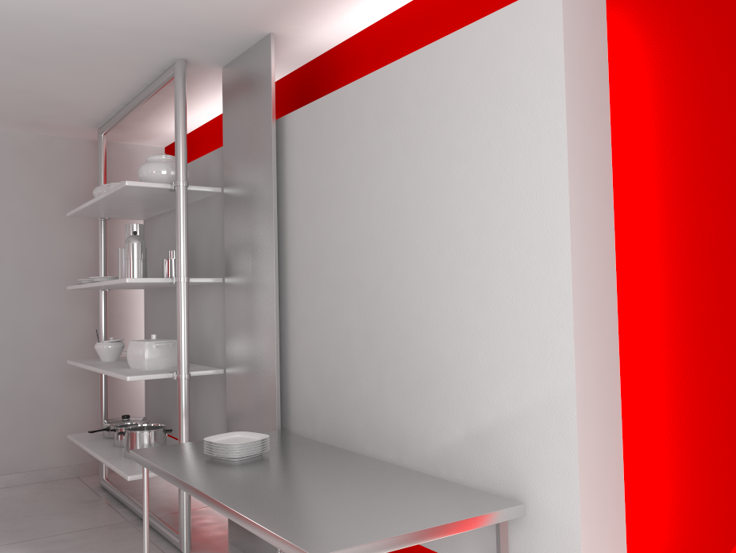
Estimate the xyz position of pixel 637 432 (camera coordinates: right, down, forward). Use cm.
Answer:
(82, 48, 217)

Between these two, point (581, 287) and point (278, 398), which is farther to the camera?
point (278, 398)

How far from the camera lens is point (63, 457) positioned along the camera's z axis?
17.4ft

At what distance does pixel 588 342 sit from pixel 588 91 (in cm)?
74

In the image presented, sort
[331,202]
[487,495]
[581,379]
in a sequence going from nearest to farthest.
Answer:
[581,379] → [487,495] → [331,202]

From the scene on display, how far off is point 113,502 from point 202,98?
2.69 meters

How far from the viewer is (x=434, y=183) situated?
98.3 inches

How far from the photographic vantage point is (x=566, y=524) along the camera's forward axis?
202 centimetres

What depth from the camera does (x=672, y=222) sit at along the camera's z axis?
6.82 feet

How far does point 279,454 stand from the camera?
111 inches

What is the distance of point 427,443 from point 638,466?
71 centimetres

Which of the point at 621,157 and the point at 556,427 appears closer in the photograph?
the point at 556,427

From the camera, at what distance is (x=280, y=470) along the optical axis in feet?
8.32

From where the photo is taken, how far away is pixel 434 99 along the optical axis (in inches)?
98.3

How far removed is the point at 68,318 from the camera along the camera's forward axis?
17.5 ft

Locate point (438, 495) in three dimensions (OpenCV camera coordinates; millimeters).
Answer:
(218, 675, 2183)

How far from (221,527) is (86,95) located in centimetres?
274

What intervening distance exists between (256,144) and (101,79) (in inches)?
47.4

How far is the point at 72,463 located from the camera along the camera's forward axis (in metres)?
5.32

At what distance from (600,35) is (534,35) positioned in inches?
7.8

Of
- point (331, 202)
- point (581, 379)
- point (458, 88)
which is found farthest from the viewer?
point (331, 202)

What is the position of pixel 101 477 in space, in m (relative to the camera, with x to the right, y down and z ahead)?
(-1.90, 1.44, 5.00)

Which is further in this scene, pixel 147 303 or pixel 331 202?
pixel 147 303
